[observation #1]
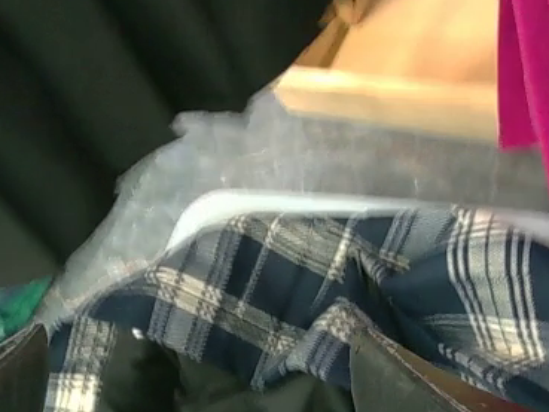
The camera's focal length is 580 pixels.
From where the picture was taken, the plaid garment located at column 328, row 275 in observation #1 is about 39 cm away.
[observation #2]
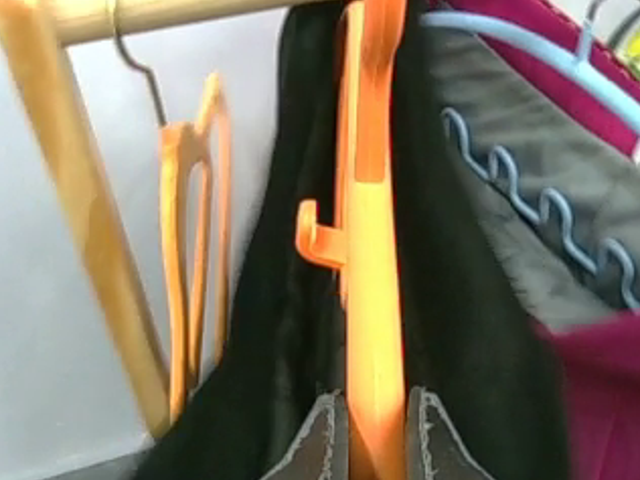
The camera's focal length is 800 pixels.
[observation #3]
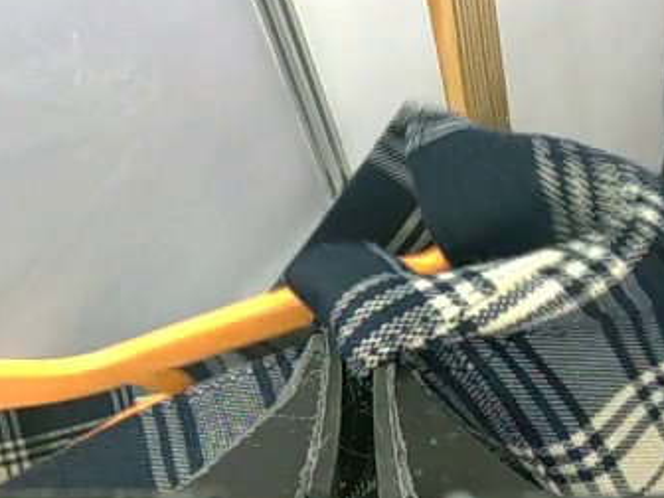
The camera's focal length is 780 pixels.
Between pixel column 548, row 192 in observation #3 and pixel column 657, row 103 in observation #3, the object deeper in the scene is pixel column 657, row 103 in observation #3.
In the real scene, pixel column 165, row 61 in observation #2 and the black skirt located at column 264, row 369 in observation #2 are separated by 43 cm, point to point.
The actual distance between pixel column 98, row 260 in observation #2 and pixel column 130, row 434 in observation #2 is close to 54 cm.
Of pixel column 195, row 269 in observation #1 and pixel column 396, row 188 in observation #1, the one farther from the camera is pixel column 396, row 188 in observation #1.
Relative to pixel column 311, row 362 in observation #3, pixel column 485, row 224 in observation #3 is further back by 2 cm.
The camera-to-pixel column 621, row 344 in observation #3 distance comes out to 14 cm.
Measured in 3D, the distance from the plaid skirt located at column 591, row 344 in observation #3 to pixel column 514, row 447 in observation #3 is 2 cm.
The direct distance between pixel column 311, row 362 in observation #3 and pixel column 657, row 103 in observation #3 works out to 68 cm.
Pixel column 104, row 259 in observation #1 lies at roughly 62 cm from the camera.
